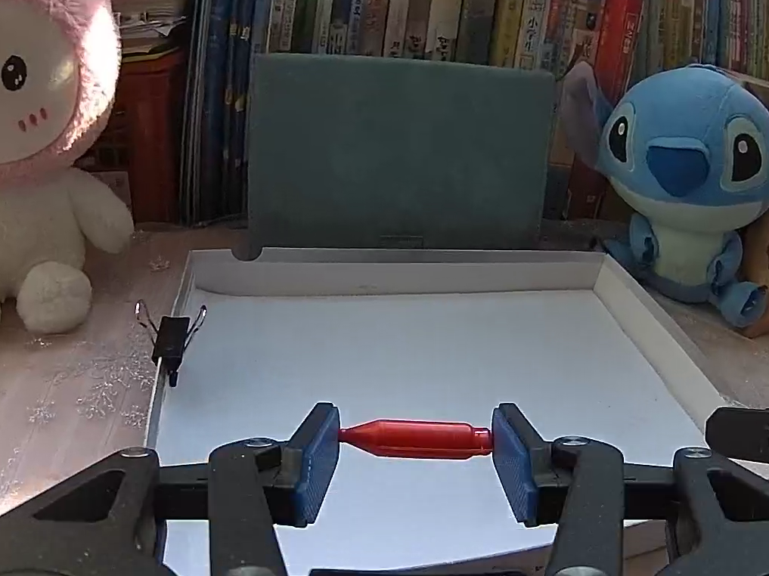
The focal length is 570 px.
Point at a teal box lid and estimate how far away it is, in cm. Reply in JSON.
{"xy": [397, 152], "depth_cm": 38.5}
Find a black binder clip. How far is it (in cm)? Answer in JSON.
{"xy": [172, 337], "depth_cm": 26.5}
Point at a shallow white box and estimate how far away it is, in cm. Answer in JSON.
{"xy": [423, 348], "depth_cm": 34.4}
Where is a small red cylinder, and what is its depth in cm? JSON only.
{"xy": [420, 438], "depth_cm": 14.9}
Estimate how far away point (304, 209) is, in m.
0.39
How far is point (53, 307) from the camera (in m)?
0.28
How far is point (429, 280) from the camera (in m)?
0.39
